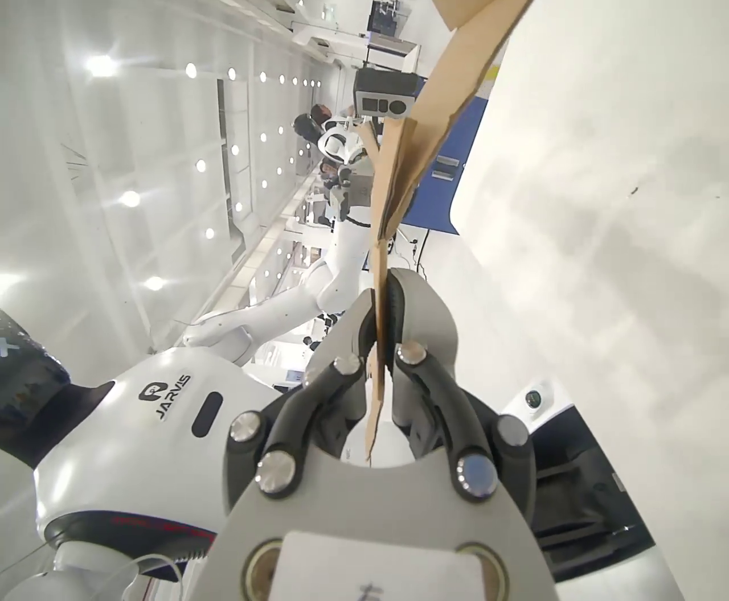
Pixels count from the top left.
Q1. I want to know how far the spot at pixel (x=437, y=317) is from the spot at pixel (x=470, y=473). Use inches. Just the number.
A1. 2.0

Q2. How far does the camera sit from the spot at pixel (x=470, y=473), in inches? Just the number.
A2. 2.2

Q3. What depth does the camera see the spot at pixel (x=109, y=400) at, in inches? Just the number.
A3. 13.2

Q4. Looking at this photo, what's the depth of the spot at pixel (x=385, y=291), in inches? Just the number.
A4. 4.5

